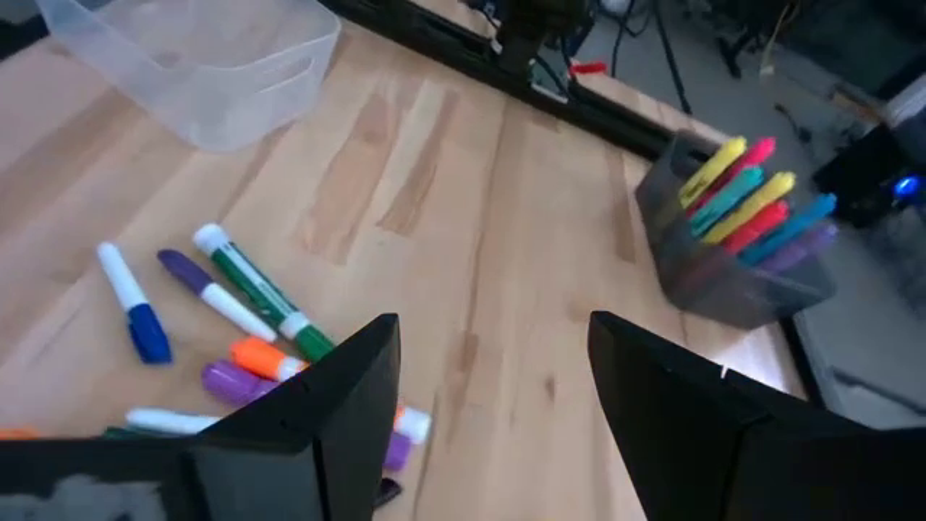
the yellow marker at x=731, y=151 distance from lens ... 44 cm
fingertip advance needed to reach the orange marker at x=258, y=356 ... 13 cm
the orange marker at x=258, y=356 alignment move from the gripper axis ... 12 cm to the left and 9 cm down
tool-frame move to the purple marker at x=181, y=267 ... 18 cm to the left, 5 cm down and 17 cm forward
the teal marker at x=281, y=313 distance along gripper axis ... 16 cm
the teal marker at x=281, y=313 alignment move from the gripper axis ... 12 cm to the left and 8 cm down
